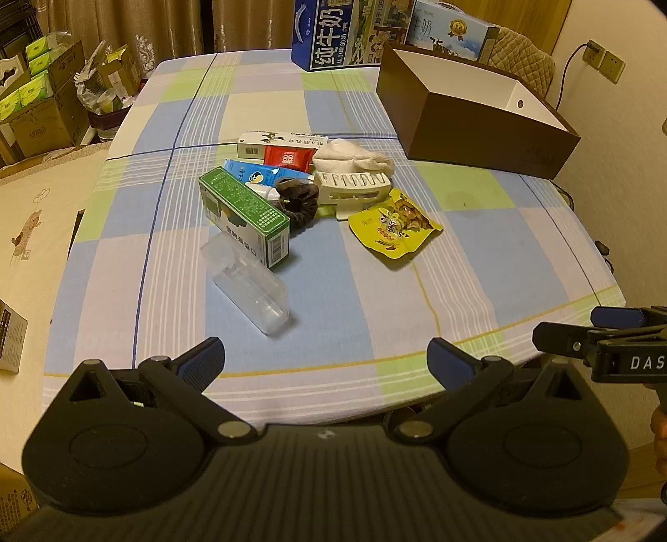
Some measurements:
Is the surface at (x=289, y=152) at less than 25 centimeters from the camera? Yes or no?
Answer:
No.
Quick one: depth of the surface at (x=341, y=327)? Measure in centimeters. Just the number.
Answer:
28.1
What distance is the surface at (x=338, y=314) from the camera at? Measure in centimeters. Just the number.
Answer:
28.8
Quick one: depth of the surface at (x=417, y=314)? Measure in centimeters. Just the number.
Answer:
29.5
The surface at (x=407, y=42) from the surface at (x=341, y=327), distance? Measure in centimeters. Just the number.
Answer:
78.7
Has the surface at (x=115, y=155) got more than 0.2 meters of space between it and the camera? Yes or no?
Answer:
Yes.
